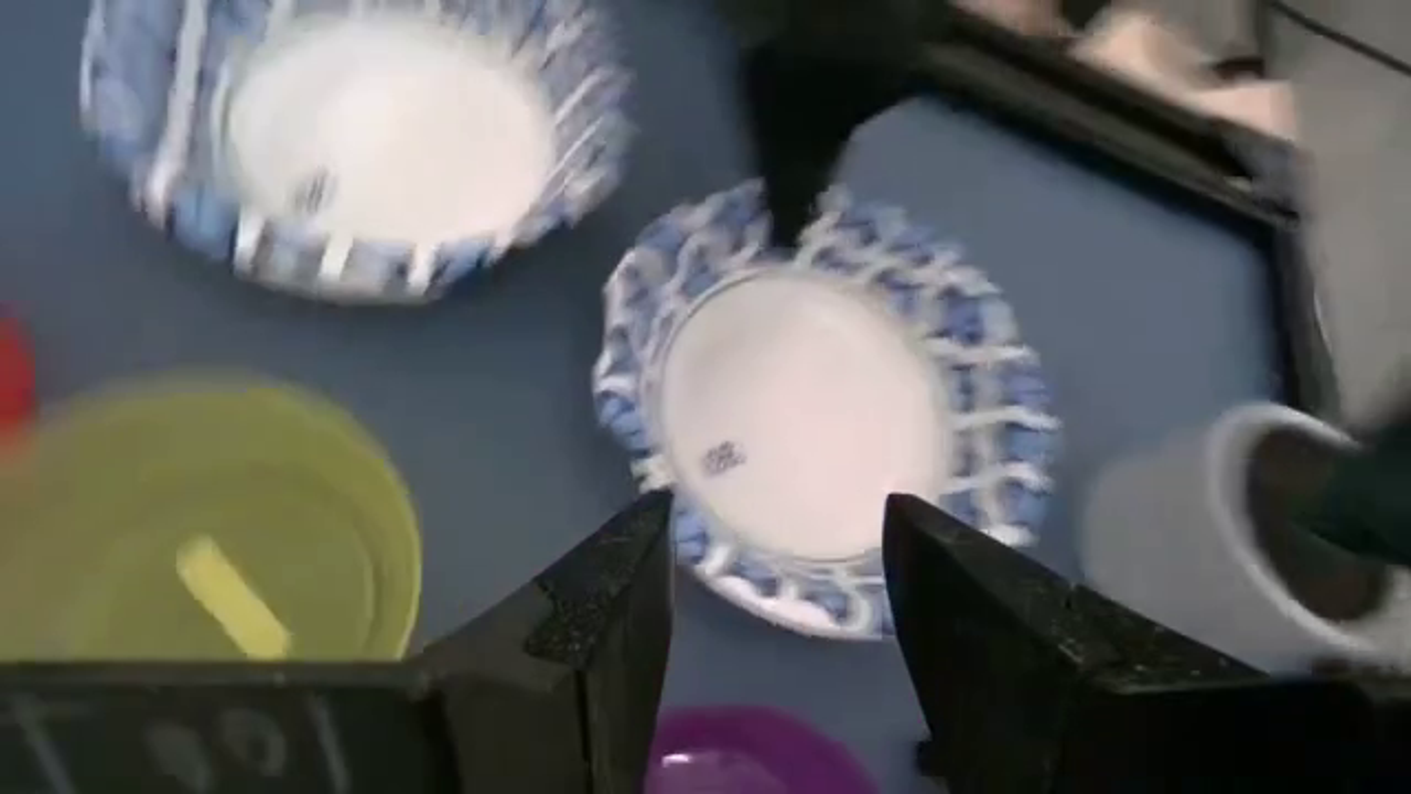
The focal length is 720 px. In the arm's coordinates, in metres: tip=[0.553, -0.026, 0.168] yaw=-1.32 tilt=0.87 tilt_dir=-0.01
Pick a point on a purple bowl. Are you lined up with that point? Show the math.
Purple bowl: at (733, 748)
Going straight down, the gripper lands at: (602, 659)
Offset right in the image ≈ 0.044 m
Offset up in the image ≈ -0.028 m
Image right, in the arm's axes = (cos(yaw), sin(yaw)) = (cos(-1.32), sin(-1.32)) = (0.248, -0.969)
Image up, in the arm's axes = (-sin(yaw), cos(yaw)) = (0.969, 0.248)
Move = offset right × image right + offset up × image up = 0.044 × (0.248, -0.969) + (-0.028) × (0.969, 0.248) = (-0.016, -0.050) m
Target = tip + move = (0.553, -0.026) + (-0.016, -0.050) = (0.537, -0.076) m
Length of the move = √((-0.016)² + (-0.050)²) = 0.052 m
Lined up (within 0.02 m)? 0.052 ≥ 0.02, so no
